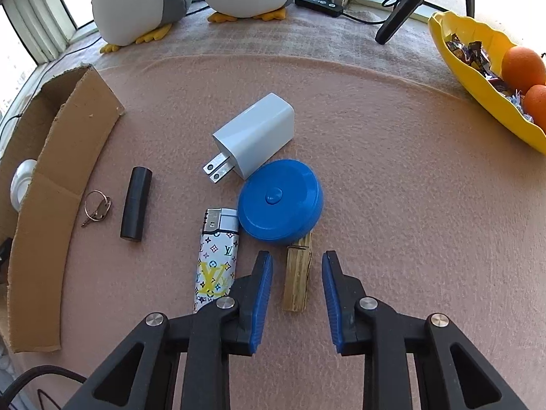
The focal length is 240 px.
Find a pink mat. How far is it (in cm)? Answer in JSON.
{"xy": [410, 198], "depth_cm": 14.9}
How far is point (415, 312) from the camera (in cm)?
12.2
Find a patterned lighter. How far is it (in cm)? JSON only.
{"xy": [215, 259], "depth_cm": 12.5}
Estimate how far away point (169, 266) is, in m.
0.133
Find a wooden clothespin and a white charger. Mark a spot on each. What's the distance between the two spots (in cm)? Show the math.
Wooden clothespin: pixel (296, 281), depth ≈ 11.9 cm
White charger: pixel (254, 135), depth ≈ 12.7 cm
Difference across the image ≈ 8.2 cm
Depth difference = 12.7 − 11.9 = 0.8 cm
Total distance = √(difference across the image² + depth difference²) = √(8.2² + 0.8²) = 8.2 cm
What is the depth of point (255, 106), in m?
0.134
